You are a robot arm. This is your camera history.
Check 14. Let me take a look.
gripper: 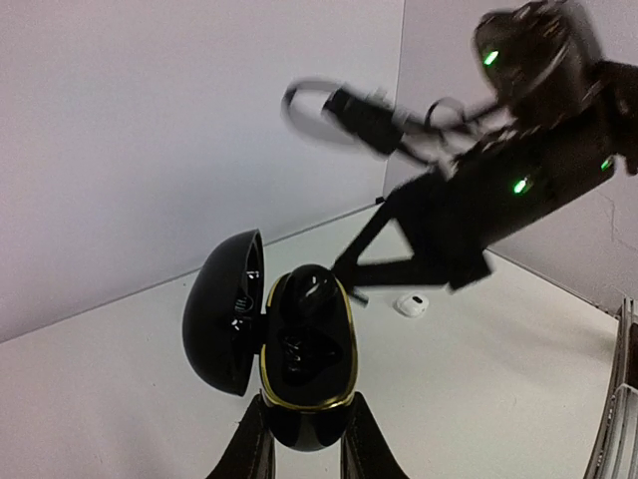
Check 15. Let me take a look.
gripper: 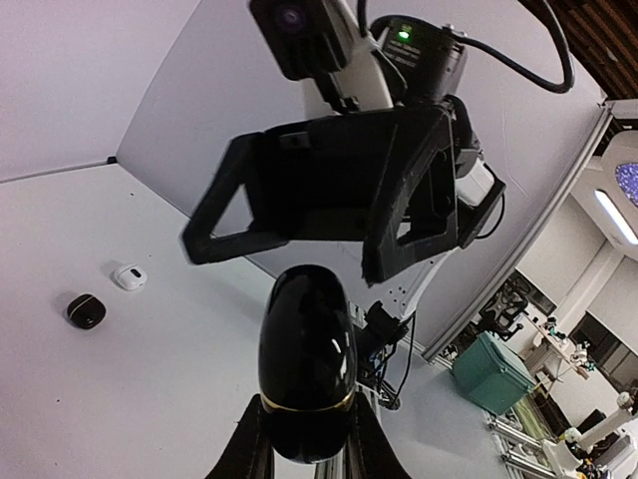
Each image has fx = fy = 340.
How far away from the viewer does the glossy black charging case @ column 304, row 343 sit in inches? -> Approx. 2.8 inches.
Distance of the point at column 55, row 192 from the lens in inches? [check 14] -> Approx. 16.1 inches.
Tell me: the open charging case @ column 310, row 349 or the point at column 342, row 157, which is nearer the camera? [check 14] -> The open charging case @ column 310, row 349.
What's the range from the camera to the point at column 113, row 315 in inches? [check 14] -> Approx. 19.5 inches.
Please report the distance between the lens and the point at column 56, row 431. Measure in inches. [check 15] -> Approx. 9.1 inches.
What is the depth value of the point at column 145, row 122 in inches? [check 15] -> Approx. 31.5 inches.
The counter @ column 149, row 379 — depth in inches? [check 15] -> Approx. 14.5 inches.
